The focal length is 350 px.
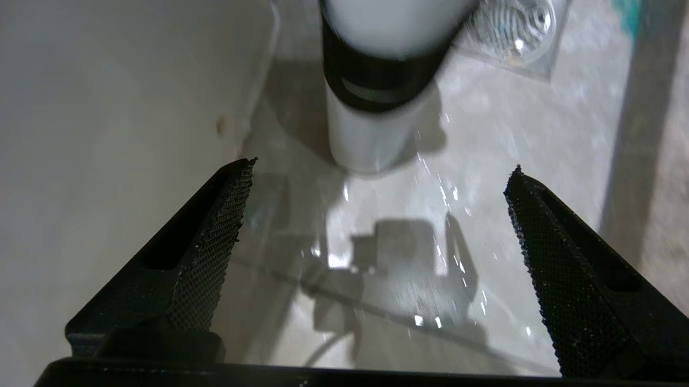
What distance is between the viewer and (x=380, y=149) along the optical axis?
226mm

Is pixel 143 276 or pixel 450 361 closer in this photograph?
pixel 143 276

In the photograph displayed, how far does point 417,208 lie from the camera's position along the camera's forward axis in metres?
0.294

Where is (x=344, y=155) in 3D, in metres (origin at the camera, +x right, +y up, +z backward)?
(0.000, 0.028, -0.256)

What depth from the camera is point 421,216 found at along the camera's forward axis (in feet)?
0.959

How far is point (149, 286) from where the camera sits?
2.78 inches

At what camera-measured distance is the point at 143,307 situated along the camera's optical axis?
66 mm

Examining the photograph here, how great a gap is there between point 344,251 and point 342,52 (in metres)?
0.191

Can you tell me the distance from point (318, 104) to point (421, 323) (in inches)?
8.20

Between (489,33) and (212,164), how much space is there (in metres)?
0.275

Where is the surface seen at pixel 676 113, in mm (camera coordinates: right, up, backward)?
(248, 59, -252)

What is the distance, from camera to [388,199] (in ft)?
0.970

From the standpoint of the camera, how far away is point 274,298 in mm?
284

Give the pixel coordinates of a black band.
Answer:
(376, 80)

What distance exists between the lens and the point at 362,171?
28.4cm

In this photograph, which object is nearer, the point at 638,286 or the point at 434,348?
the point at 638,286

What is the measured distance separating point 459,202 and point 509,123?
3.34 inches
